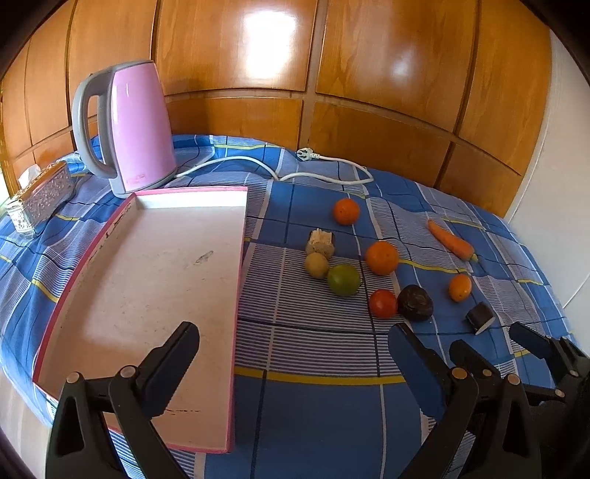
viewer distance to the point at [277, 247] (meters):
0.267
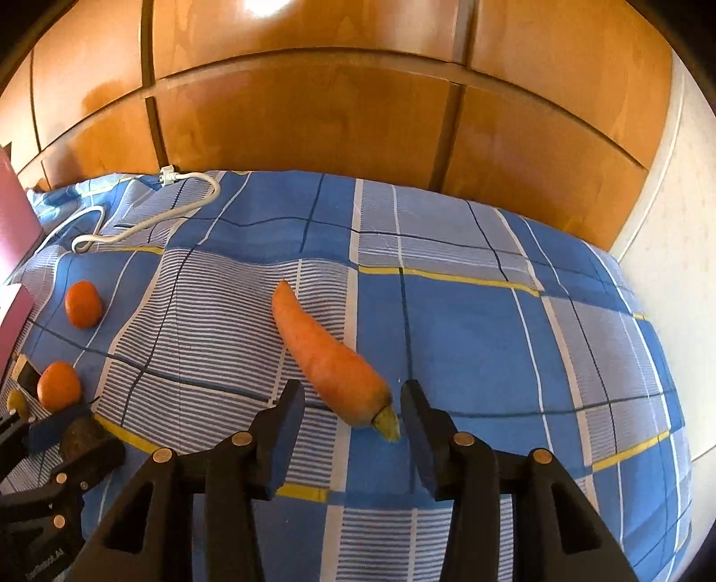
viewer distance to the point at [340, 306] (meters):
0.181
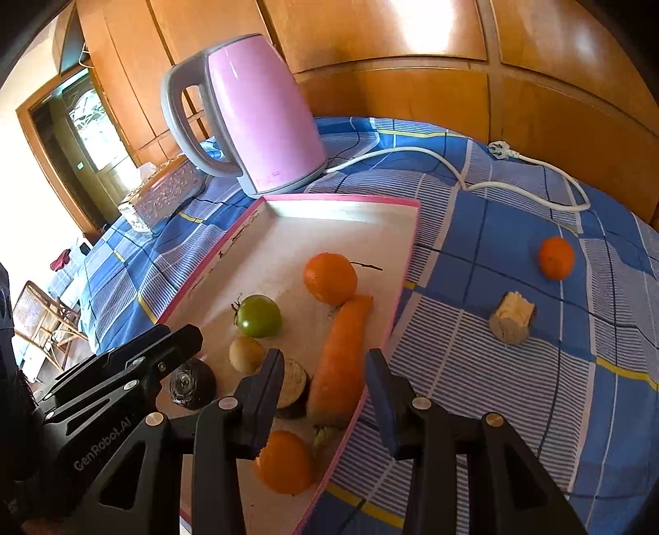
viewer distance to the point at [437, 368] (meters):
0.149
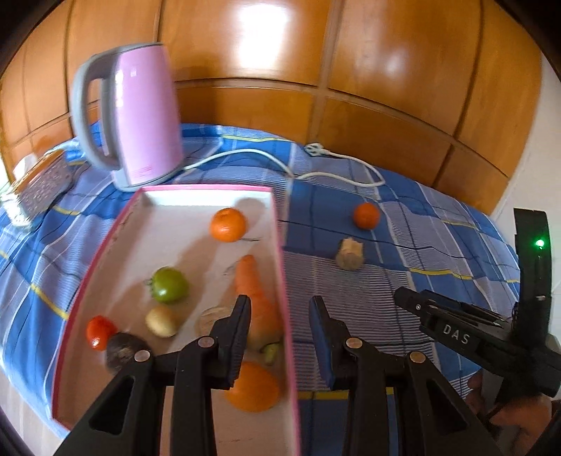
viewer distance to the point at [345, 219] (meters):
0.305
